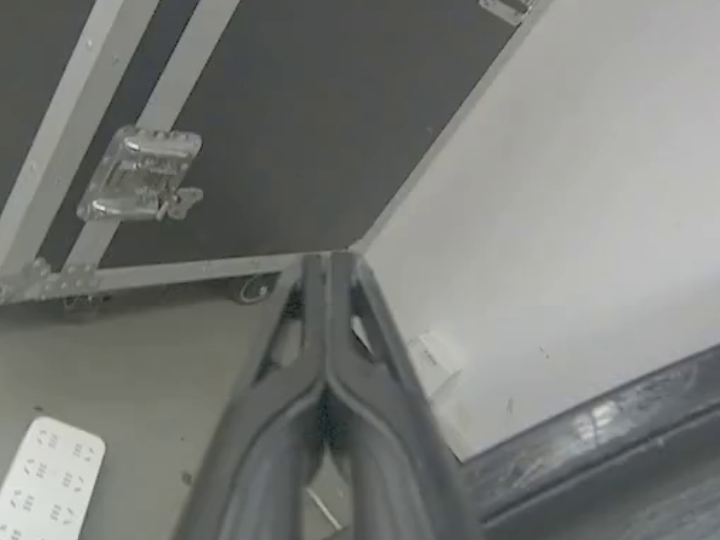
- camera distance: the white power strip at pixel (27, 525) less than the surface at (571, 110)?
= Yes
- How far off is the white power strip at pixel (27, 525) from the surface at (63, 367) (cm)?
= 28.9
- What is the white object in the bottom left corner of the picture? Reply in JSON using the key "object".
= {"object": "power strip"}
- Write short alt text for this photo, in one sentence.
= A gripper points down at a grey floor beside a dark wheeled case with silver edges and a white wall.
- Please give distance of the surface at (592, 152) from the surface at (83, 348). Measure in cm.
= 82.6
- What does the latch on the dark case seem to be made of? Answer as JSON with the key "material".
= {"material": "metal"}
